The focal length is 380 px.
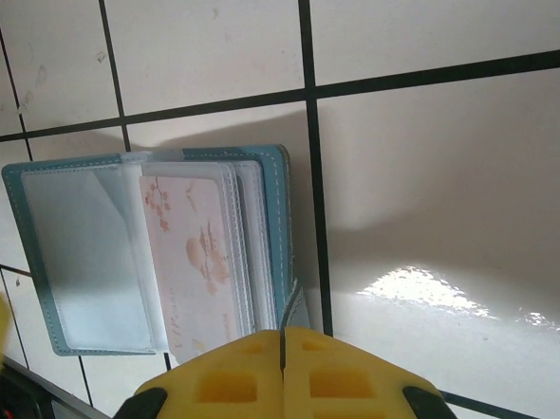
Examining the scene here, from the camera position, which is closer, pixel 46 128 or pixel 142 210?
pixel 142 210

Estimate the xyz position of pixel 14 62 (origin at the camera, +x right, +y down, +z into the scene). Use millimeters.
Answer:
(-155, -86, 215)

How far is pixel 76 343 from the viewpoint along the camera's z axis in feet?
0.64

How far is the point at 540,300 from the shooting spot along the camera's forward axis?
0.10 metres

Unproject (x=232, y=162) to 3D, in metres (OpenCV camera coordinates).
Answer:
(-0.015, -0.015, 0.120)

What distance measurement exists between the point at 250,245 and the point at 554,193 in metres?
0.09

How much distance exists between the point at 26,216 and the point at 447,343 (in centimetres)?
18.9

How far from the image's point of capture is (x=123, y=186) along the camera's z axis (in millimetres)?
163

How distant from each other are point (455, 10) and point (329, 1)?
35mm

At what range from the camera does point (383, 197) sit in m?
0.12

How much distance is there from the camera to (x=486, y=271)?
0.348 ft

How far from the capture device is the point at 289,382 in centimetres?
6.4

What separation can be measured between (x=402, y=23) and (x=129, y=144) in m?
0.13

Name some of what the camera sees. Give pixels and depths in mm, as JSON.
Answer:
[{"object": "pale card", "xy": [198, 264], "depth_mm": 140}, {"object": "card holder", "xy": [147, 254], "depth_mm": 169}]

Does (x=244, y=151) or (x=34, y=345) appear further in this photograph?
(x=34, y=345)

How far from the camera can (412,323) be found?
0.12 metres

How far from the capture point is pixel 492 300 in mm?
107

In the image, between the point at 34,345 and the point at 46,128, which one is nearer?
the point at 46,128
